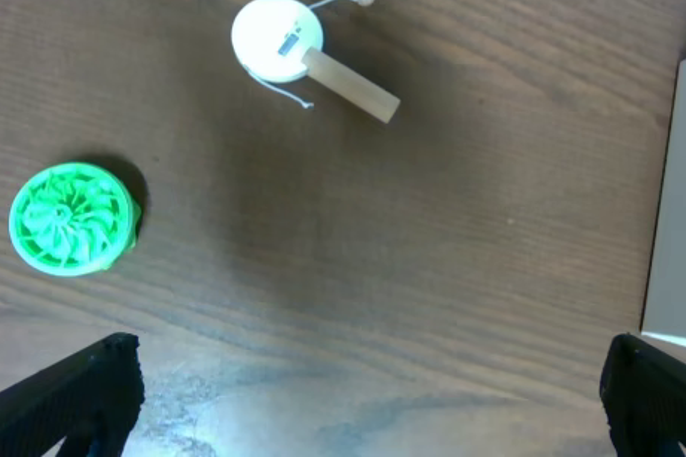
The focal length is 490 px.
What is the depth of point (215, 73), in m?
0.265
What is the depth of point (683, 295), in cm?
26.4
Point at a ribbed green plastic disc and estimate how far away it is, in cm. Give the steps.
Position in the image: (75, 210)
Opposite edges: (26, 262), (117, 179)
Span in pixels = √((117 - 26)² + (262 - 179)²) = 123 px
Physical span ≈ 5.3 cm
Depth = focal length · physical span / span in pixels = 490 · 5.3 / 123 = 21.1 cm
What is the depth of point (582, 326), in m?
0.282
